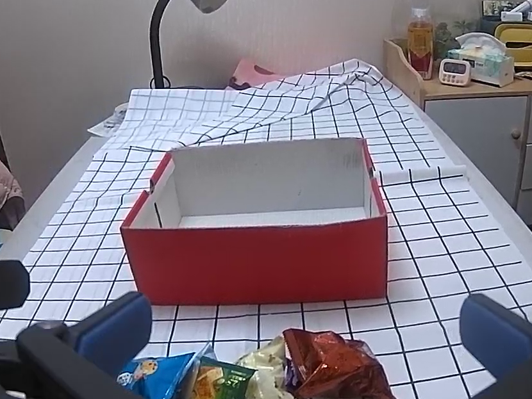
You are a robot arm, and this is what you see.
Input: Which one, the pale packet near <271, 390> or the blue cookie packet near <156, 377>, is not the leftmost of the two?
Output: the pale packet
Input: After rotating the image a quarter turn to the left, would the green packet near <213, 396> sit below or above the shiny red-brown packet near <338, 367>?
Output: below
